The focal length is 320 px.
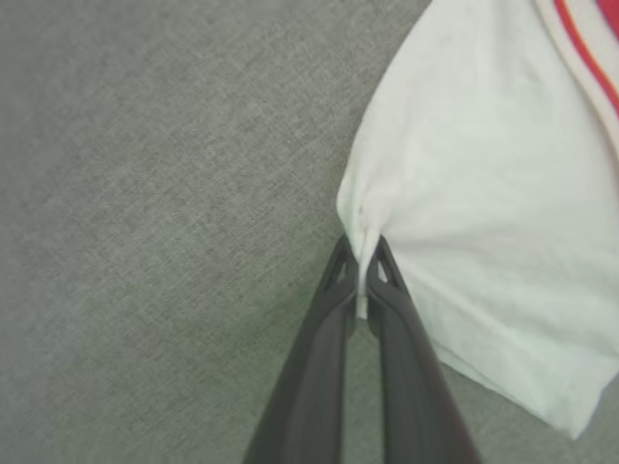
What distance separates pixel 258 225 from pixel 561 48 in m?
0.122

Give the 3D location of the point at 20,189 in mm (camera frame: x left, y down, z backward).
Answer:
(112, -17, -132)

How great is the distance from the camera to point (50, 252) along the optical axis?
13.1cm

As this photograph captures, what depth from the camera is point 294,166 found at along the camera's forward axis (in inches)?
4.35

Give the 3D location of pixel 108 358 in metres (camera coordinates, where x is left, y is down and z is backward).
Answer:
(0.077, 0.049, -0.130)

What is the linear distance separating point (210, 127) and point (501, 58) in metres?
0.104

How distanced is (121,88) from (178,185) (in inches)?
1.66

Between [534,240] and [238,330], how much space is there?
0.110 meters

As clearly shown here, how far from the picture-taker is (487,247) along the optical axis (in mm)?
102

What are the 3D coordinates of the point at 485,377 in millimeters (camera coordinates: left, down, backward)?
(-64, 53, -108)

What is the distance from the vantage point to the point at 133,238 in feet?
0.406

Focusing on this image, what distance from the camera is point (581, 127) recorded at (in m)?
0.095

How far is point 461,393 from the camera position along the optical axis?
111 millimetres

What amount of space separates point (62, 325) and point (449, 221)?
15.2 cm

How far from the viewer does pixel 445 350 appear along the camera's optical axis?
0.109 meters

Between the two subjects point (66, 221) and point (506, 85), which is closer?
point (506, 85)

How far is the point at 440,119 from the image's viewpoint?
101mm

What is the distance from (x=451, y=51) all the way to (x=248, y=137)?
7.6cm

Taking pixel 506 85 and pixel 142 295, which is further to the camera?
pixel 142 295

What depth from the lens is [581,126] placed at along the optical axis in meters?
0.095
